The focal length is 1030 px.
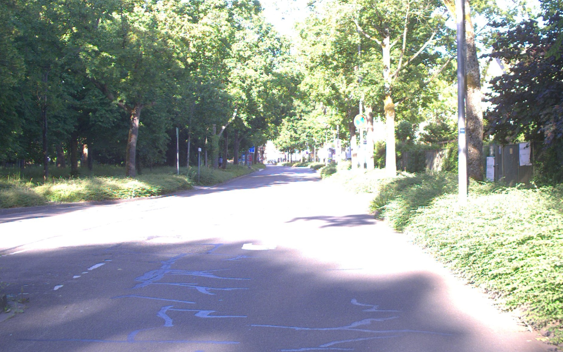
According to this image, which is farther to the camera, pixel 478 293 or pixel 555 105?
pixel 555 105

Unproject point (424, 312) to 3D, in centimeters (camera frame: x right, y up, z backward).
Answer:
(140, -133, -1006)

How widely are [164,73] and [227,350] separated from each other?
41781 mm

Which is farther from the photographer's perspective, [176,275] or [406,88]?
[406,88]

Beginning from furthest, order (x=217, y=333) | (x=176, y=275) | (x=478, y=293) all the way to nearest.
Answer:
(x=176, y=275) > (x=478, y=293) > (x=217, y=333)

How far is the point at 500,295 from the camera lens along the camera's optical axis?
11012mm

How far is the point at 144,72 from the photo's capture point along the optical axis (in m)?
45.8

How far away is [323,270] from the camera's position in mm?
13445

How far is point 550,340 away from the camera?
8576 millimetres

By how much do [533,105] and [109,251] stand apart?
58.2 feet

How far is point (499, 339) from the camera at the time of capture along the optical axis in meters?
8.58

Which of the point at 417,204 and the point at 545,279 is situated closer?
the point at 545,279

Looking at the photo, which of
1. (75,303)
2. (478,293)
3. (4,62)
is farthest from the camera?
(4,62)

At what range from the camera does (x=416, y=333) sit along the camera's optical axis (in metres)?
8.79

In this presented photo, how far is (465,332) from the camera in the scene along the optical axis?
875cm

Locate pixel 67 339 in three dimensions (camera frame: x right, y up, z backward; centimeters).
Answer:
(-175, -133, -839)

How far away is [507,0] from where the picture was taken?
1613 inches

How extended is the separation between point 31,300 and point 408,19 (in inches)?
1273

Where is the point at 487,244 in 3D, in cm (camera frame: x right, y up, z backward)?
(238, -79, -1185)

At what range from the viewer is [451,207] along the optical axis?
16.8 m

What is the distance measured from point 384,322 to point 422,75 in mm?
36777

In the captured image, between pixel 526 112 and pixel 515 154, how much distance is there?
7.68 metres

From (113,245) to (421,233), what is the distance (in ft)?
16.9
